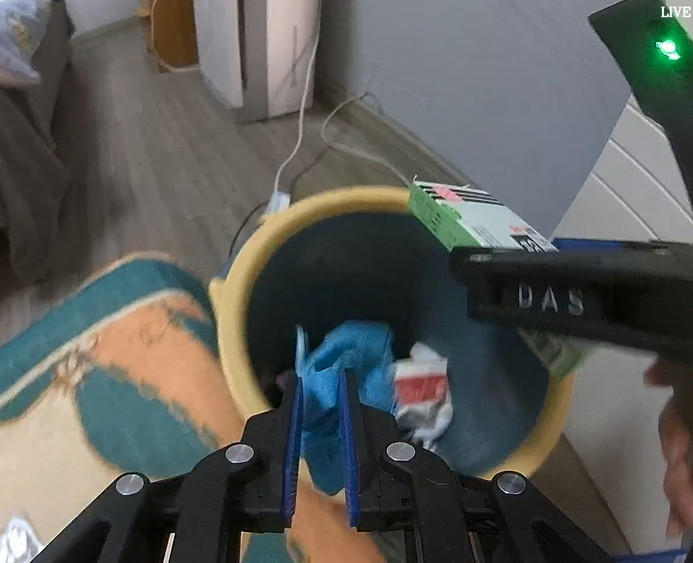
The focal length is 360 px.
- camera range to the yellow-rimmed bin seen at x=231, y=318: 21.1 cm
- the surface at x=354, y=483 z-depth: 7.1 cm
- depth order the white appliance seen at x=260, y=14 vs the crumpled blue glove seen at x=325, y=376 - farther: the white appliance
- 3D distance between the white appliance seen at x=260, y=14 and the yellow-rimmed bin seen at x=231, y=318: 78.7 cm
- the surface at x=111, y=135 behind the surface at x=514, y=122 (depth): 29.6 cm
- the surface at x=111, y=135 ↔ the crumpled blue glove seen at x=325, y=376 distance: 106.5 cm
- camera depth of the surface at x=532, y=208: 56.8 cm
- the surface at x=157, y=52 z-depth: 105.9 cm
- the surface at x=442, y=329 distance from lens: 39.2 cm
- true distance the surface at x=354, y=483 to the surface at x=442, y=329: 33.8 cm
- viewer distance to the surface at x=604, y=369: 35.7 cm
